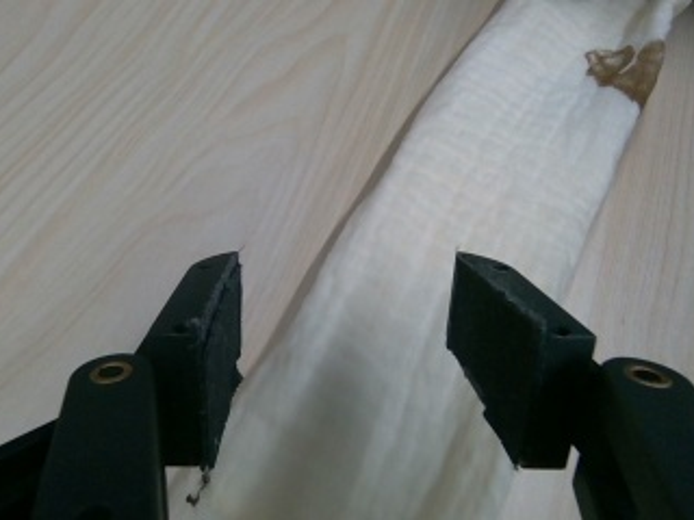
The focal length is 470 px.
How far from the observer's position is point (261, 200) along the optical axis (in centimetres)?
17.2

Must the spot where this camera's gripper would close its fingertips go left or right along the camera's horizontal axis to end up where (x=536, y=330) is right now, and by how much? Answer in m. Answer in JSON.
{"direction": "right", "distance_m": 0.029}

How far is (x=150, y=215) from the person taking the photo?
0.163 m

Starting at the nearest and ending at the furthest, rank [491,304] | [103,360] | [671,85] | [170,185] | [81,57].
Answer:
[103,360] < [491,304] < [170,185] < [81,57] < [671,85]

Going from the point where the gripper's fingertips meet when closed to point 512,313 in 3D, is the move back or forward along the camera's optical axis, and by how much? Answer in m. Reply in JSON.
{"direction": "back", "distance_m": 0.033}

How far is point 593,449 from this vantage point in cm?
7.0

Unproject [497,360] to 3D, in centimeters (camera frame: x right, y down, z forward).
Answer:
(2.6, 1.8, 8.4)

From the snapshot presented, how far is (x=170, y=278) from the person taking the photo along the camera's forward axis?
0.154 meters

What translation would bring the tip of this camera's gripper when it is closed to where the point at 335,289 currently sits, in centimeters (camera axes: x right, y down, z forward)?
(-0.4, 0.2, 3.9)

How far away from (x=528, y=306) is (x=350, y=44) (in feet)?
0.577

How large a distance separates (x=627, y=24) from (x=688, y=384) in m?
0.218

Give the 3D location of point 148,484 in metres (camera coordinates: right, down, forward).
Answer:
(-0.021, 0.023, 0.047)

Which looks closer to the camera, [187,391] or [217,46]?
[187,391]

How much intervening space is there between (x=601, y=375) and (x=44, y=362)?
0.476 feet

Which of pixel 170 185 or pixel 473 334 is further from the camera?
pixel 170 185

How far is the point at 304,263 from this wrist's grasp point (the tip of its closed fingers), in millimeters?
52

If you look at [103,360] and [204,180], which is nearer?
[103,360]

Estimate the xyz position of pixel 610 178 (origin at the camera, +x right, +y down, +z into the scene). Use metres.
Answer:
(0.103, -0.032, 0.194)

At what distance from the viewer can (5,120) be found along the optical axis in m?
0.172

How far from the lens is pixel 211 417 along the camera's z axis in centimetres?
7.4

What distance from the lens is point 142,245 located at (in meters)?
0.157

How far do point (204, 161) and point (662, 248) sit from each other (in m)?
0.176

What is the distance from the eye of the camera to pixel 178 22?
0.208 metres

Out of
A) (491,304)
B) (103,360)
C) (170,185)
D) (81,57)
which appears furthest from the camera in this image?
(81,57)

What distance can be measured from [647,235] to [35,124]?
240 millimetres

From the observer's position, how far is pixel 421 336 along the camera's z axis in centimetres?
14.5

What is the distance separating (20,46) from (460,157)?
19.1 centimetres
